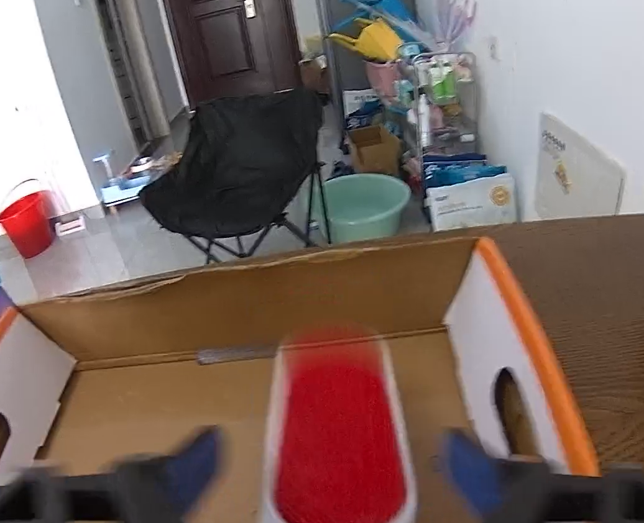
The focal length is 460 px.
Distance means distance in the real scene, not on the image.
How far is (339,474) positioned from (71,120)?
2664 mm

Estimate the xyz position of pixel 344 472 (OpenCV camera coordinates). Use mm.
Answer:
(8, 79, 160)

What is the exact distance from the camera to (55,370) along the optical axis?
0.29m

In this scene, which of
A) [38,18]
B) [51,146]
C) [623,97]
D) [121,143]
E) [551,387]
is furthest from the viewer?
[121,143]

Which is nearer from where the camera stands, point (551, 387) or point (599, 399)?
point (551, 387)

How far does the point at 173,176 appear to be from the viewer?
1439mm

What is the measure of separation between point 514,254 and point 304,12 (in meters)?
4.22

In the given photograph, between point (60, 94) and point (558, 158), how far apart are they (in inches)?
93.21

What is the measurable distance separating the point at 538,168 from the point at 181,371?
1242 millimetres

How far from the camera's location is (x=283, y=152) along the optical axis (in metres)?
1.43

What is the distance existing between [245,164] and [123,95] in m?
2.19

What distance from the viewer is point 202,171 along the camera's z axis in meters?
1.50

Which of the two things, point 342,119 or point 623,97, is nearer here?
point 623,97

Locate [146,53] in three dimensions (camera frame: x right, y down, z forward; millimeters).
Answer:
(-1438, -1760, 3369)

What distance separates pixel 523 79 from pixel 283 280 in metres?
1.31

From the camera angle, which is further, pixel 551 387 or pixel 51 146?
pixel 51 146

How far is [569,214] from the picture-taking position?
1083 millimetres

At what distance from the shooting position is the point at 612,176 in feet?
2.83

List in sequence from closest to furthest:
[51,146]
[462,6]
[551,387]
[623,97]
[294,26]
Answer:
[551,387]
[623,97]
[462,6]
[51,146]
[294,26]

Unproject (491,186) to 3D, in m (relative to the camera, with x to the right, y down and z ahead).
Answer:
(0.550, -0.259, 1.439)

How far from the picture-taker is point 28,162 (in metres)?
2.26

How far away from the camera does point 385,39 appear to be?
214.0 cm

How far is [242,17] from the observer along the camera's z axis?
3.86 m
